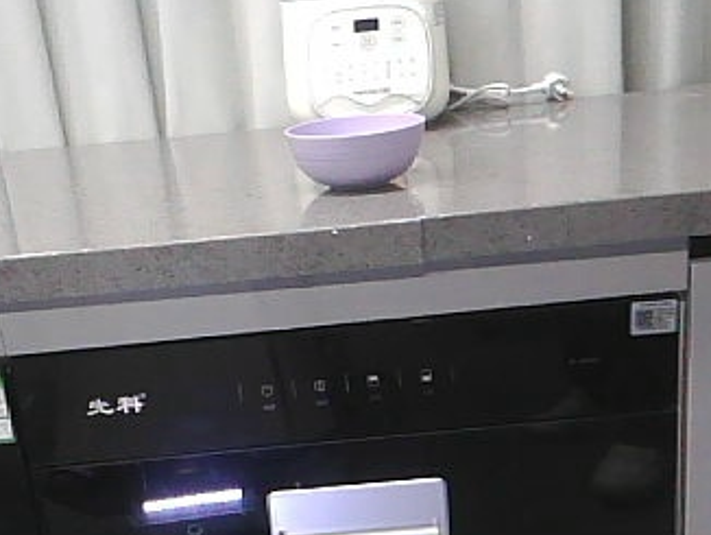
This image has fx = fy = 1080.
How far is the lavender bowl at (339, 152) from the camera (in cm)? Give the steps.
Real size: about 11.6 cm
Edges: (293, 152), (417, 152)
Size in the image = 417 - 293 = 124 px
Distance from the camera = focal length * real size / size in the image = 1080 * 11.6 / 124 = 101.0 cm
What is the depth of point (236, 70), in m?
1.503
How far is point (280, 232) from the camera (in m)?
0.906
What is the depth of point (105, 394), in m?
0.962
